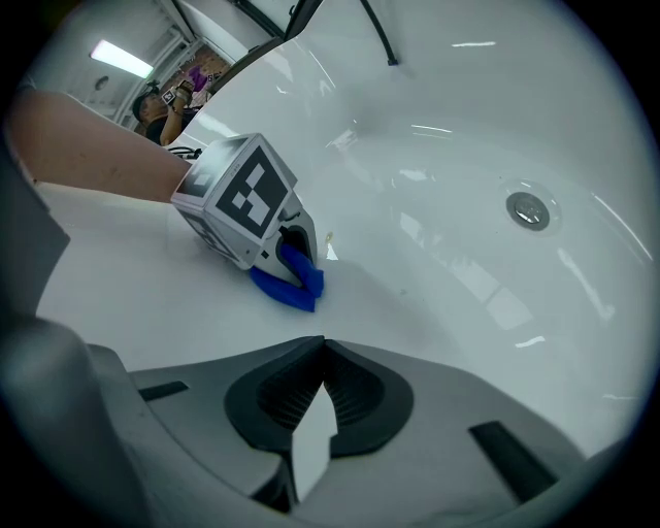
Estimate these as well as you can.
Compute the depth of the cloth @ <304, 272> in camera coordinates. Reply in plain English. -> The cloth @ <304, 272> is at a depth of 21 centimeters.
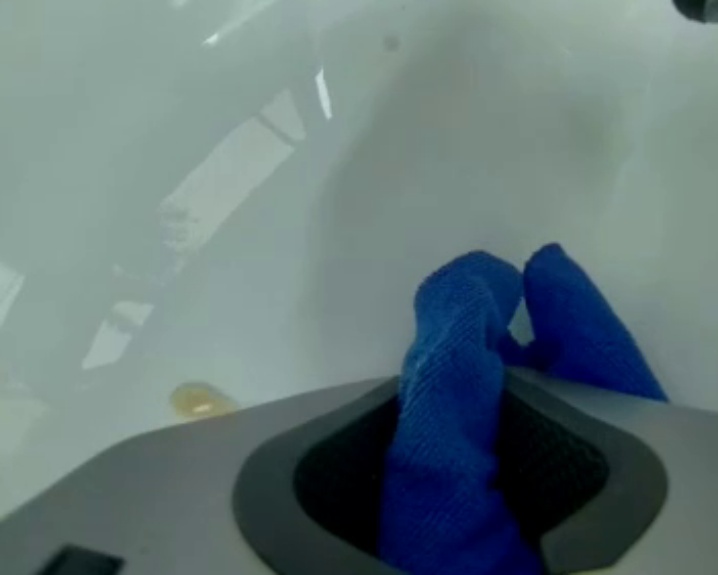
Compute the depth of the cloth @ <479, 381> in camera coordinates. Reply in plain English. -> The cloth @ <479, 381> is at a depth of 8 centimeters.
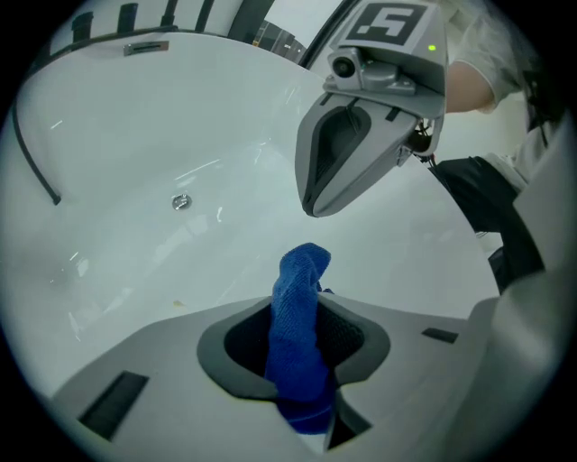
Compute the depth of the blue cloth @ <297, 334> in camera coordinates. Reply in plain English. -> The blue cloth @ <297, 334> is at a depth of 6 centimeters.
